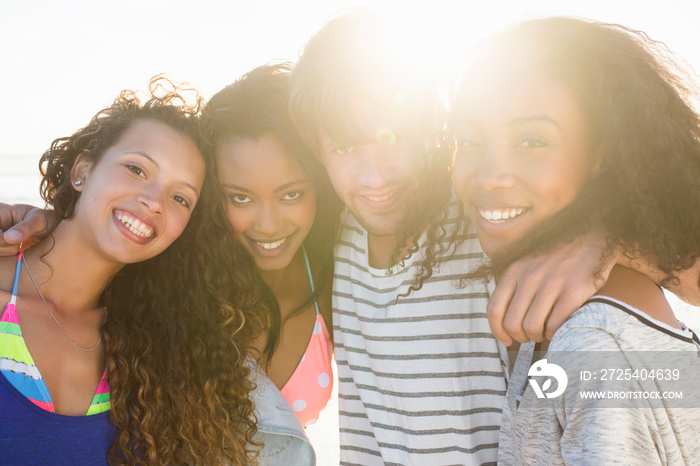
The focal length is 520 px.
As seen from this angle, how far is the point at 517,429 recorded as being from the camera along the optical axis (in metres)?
2.02

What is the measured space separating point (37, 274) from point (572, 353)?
2.44 metres

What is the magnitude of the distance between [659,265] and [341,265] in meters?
1.62

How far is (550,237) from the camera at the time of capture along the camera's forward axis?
2.19 metres

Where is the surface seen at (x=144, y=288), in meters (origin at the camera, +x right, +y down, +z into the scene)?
(-1.17, 0.32, 2.97)

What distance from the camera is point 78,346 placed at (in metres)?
2.57

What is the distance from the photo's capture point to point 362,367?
110 inches

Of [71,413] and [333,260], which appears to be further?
[333,260]

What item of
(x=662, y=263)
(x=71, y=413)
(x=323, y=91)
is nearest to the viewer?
(x=662, y=263)

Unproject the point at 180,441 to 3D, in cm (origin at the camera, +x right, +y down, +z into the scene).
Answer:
(-88, 109, 272)

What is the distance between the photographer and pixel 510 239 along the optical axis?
7.63 ft

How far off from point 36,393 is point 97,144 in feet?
4.09

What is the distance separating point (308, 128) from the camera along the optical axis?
2.94 m

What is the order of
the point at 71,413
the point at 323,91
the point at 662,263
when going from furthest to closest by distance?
the point at 323,91
the point at 71,413
the point at 662,263

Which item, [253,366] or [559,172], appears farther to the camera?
[253,366]

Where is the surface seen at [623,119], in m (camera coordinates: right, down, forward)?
(1.07, -0.44, 2.04)

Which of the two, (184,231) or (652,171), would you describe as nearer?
(652,171)

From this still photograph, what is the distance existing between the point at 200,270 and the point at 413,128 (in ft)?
4.68

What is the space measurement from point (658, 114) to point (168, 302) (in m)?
2.53

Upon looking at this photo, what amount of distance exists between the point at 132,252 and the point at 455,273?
162 cm

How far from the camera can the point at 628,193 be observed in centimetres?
202

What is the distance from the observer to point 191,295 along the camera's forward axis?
116 inches

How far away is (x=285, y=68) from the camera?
133 inches
